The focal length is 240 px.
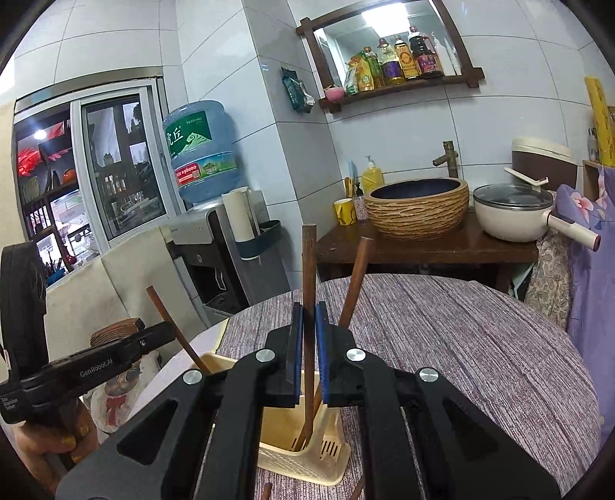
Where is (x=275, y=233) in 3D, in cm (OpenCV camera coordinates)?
(-11.6, -5.6, 84.9)

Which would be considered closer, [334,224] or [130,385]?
[130,385]

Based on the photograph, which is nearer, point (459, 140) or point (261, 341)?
point (261, 341)

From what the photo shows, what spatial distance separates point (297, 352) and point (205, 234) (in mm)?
745

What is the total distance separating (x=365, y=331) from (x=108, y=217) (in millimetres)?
1021

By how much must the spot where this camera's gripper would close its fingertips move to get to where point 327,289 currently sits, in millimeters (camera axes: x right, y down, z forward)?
(47, 62, 441)

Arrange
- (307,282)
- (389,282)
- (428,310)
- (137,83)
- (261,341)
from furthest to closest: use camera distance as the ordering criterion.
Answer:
1. (137,83)
2. (389,282)
3. (261,341)
4. (428,310)
5. (307,282)

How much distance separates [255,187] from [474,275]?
2.816 feet

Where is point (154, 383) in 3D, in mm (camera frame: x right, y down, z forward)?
(-319, 280, 356)

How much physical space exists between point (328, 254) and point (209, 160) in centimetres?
53.6

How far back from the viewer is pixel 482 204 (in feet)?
1.707

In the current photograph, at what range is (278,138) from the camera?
77.7 cm

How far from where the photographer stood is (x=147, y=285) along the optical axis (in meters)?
0.808

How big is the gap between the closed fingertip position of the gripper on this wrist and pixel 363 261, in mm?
47

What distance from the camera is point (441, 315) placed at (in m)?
0.370

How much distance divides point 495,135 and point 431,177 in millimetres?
376

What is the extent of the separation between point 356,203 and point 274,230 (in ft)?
1.296

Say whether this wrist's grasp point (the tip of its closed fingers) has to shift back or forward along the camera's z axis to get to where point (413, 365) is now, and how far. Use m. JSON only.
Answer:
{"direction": "forward", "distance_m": 0.168}

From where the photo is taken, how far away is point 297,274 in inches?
39.81

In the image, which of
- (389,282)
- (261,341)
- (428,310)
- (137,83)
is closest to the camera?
(428,310)

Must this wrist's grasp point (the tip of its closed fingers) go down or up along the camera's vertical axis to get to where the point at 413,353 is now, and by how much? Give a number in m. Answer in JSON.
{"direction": "down", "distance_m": 0.127}

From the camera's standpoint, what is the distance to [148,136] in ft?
2.636

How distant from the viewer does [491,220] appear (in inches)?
19.81

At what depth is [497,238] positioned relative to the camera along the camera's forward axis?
1.716 feet

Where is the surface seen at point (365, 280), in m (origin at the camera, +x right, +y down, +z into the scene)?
(0.142, 0.077, 0.565)

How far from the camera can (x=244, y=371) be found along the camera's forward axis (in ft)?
0.219

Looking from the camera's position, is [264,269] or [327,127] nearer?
[264,269]
